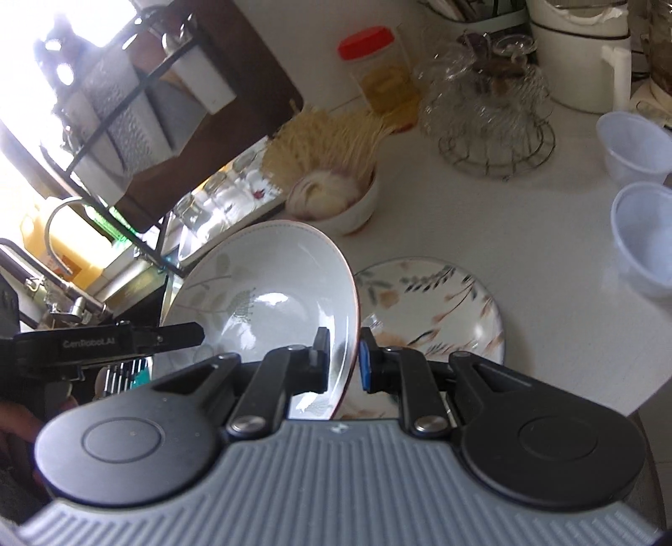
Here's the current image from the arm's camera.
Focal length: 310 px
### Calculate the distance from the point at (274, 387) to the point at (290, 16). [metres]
About 0.528 metres.

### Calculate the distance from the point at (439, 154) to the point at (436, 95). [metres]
About 0.106 metres.

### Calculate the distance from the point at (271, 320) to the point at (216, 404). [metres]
About 0.125 metres.

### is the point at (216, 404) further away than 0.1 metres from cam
No

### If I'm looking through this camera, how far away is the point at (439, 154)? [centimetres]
About 40.1 centimetres.

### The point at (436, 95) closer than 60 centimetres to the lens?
Yes

